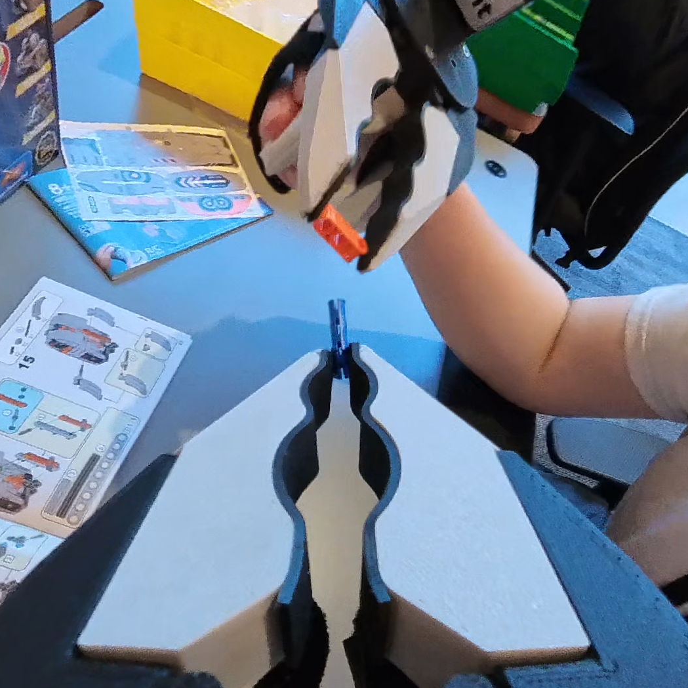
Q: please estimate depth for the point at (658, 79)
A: Approx. 105.2 cm.
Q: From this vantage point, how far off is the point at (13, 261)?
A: Approx. 43.3 cm.
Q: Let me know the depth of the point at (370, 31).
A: Approx. 22.3 cm.
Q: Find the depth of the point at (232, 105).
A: Approx. 62.2 cm.
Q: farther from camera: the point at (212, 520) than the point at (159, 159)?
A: No.
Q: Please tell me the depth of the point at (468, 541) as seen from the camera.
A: Approx. 7.5 cm.
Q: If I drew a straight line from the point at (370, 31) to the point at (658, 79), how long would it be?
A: Approx. 107.4 cm.
